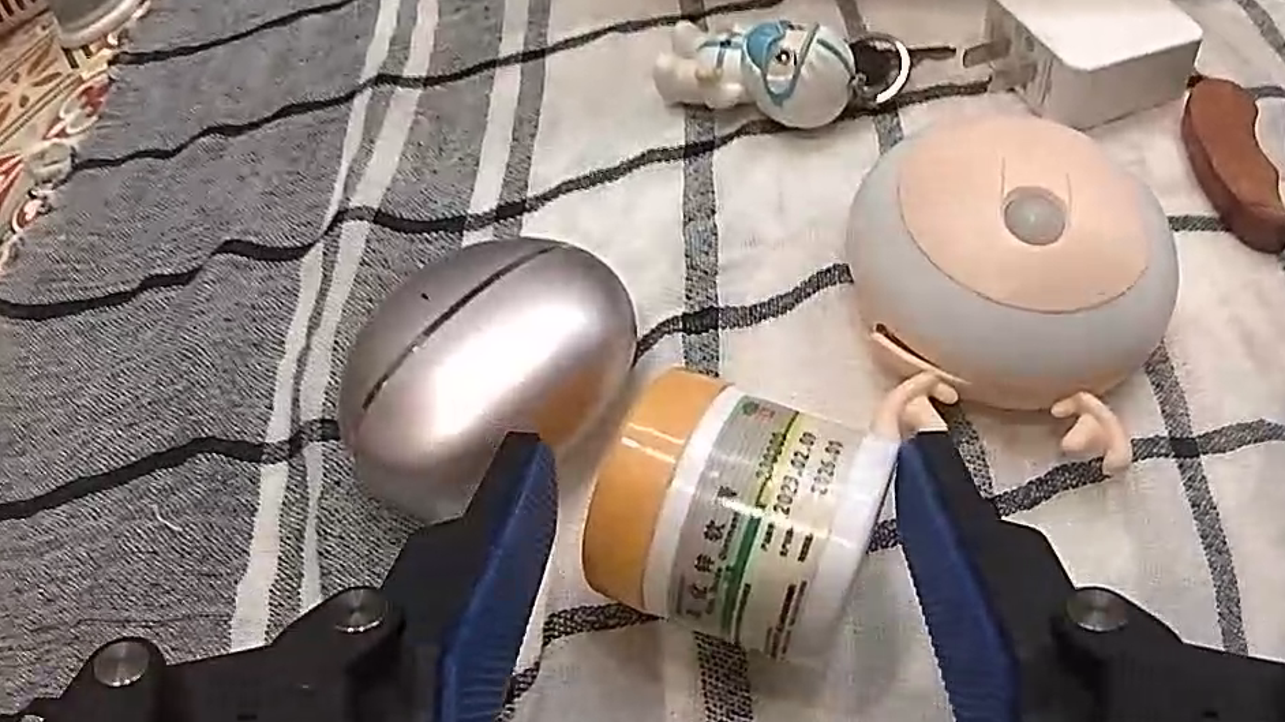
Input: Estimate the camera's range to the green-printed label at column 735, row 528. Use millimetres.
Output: 111mm or so.
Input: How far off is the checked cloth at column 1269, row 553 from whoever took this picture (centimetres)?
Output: Its depth is about 13.3cm.
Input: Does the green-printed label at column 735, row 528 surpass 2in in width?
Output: no
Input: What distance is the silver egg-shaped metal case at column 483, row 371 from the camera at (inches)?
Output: Roughly 5.7in from the viewpoint.
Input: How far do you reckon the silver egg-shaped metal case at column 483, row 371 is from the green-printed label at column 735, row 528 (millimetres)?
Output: Roughly 57mm.
